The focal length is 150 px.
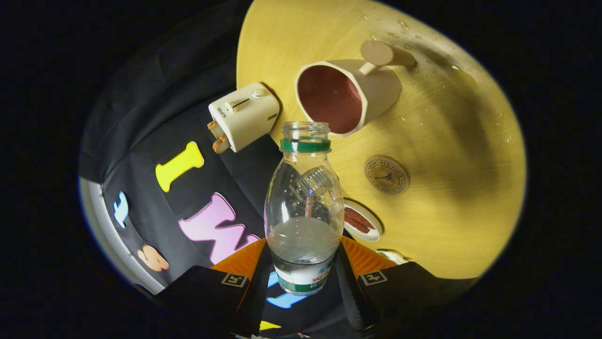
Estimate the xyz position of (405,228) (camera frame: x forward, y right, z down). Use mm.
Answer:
(344, 285, 170)

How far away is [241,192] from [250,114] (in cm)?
42.5

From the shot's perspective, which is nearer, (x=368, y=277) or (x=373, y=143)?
(x=368, y=277)

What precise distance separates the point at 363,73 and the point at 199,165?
0.774 meters

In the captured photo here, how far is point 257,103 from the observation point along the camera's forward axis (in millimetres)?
331

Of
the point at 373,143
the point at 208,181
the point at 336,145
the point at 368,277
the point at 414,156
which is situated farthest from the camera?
the point at 208,181

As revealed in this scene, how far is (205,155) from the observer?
64.4 cm

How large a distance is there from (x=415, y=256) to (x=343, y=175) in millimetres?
443

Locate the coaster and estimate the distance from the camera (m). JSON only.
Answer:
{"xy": [386, 175], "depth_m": 0.283}

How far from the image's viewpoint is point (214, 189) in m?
0.613

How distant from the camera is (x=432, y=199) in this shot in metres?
0.215

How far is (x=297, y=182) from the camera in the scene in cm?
9.2

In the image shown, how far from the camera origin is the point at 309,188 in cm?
9.2

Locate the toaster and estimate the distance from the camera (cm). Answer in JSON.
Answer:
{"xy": [244, 116], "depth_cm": 32.1}

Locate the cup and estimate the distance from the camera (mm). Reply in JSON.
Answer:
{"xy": [345, 94], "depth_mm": 171}

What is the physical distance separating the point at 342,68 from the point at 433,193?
27.2 centimetres

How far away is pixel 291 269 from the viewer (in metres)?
0.101

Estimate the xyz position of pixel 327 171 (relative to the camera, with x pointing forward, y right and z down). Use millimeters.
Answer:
(97, 14, -3)

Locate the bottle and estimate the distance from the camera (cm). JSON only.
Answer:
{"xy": [303, 207], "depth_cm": 9.2}

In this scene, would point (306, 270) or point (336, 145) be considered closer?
point (306, 270)

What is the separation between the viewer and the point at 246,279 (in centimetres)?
6.7

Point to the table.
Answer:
(451, 156)
